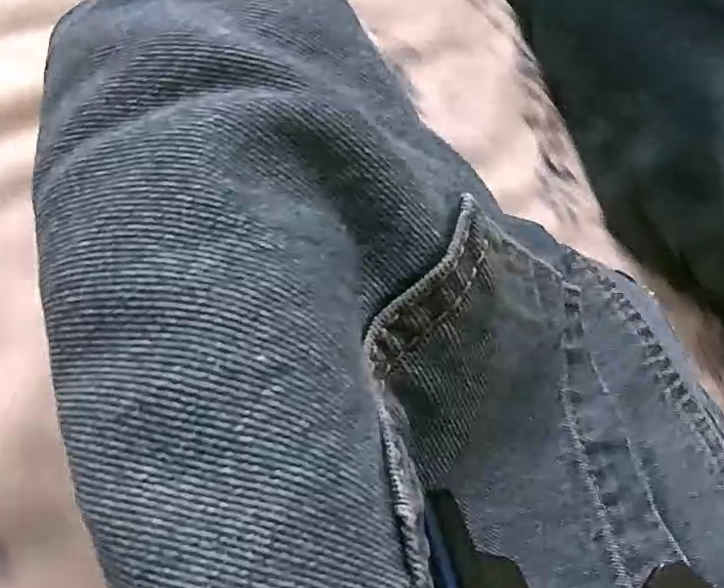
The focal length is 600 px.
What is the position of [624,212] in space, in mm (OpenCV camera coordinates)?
(228, -74, 488)

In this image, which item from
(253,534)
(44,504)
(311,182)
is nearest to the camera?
(253,534)

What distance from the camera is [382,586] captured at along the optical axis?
77 mm

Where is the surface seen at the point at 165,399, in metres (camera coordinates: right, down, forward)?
(-0.024, 0.013, 0.072)

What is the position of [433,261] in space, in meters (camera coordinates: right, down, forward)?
(0.013, -0.006, 0.110)

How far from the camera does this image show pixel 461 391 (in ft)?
0.405

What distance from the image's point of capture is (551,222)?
43.6 centimetres

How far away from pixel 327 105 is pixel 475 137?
341 mm

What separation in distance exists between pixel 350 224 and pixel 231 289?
0.094ft

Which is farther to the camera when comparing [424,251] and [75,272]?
[424,251]

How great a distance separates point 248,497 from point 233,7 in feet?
0.280

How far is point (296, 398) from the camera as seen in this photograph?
78 millimetres

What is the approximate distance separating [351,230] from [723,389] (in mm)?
599

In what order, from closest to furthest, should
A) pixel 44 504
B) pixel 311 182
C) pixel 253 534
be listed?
pixel 253 534
pixel 311 182
pixel 44 504

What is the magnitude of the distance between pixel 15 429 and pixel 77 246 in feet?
0.424

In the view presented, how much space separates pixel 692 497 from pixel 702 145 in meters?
0.390

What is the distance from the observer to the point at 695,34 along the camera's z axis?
19.05 inches

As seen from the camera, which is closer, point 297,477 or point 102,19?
point 297,477

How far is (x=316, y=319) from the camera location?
0.283ft

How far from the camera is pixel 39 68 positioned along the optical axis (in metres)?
0.228

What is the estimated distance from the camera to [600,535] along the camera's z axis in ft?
0.472

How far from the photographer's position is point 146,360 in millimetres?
73

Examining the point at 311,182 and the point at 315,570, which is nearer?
the point at 315,570
